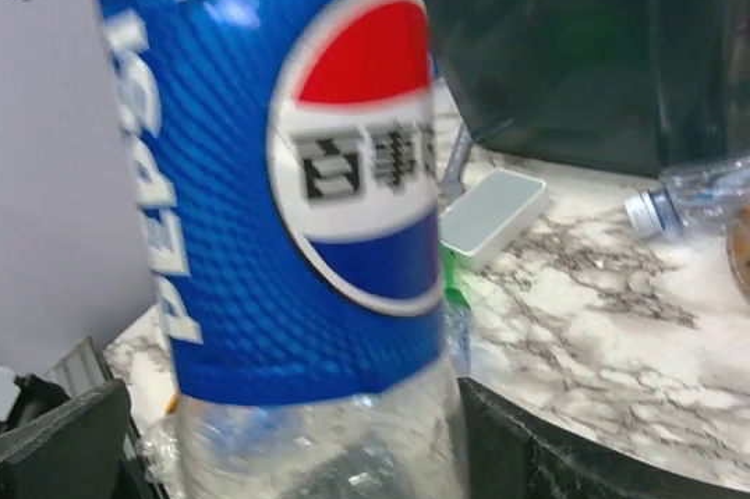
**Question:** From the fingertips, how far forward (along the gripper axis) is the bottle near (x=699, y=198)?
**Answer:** Roughly 22.9 centimeters ahead of the tips.

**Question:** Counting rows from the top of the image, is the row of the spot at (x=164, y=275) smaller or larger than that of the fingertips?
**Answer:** The row number is smaller for the spot at (x=164, y=275).

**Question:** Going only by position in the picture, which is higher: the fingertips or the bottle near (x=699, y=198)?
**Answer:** The bottle near (x=699, y=198) is higher in the picture.

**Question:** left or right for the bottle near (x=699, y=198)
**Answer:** Right, I think.

